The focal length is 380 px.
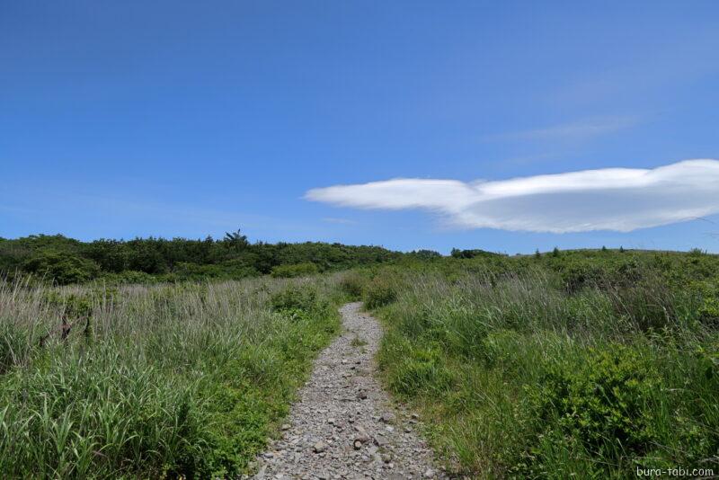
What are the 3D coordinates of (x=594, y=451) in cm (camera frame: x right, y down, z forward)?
(190, 171, 310)

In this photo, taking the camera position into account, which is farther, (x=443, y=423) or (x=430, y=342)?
(x=430, y=342)

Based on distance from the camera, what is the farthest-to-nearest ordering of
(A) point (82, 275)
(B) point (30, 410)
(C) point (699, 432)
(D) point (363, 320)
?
(A) point (82, 275)
(D) point (363, 320)
(B) point (30, 410)
(C) point (699, 432)

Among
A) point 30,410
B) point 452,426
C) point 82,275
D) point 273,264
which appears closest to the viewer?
point 30,410

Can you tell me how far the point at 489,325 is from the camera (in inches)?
299

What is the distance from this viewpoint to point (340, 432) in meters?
4.96

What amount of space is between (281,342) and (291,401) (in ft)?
8.52

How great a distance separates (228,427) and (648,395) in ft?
13.9

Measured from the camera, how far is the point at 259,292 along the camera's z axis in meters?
14.6

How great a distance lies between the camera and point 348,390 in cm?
661

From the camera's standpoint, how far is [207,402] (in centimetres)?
437

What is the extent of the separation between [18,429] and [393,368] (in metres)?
5.28

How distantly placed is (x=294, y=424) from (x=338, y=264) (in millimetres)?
38167

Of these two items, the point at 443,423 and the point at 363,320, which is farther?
the point at 363,320

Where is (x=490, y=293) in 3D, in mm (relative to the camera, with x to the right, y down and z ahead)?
(3153, 1289, 9242)

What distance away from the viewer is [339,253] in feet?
161

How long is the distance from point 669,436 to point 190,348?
6331 mm

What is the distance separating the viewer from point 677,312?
538 cm

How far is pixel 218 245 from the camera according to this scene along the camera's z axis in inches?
1810

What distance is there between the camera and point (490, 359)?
6.23 metres

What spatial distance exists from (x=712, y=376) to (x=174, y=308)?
10.3 meters

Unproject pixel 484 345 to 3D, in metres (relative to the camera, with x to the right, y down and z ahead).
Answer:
(2.17, 1.83, 6.63)

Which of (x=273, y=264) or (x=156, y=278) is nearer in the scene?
(x=156, y=278)
